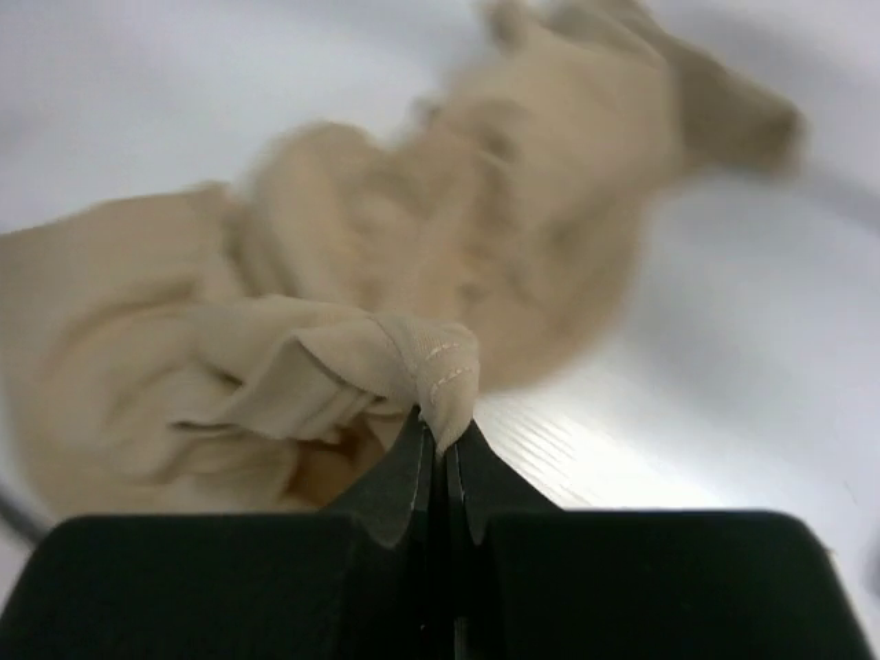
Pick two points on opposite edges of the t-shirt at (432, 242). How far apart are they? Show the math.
Physical size ≈ 44.7 cm
Edge pixels: (16, 438), (760, 89)
Size in pixels = sqrt((760 - 16)^2 + (438 - 89)^2) = 822 px
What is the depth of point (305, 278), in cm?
25.8
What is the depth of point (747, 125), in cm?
30.5
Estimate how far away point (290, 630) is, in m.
0.029
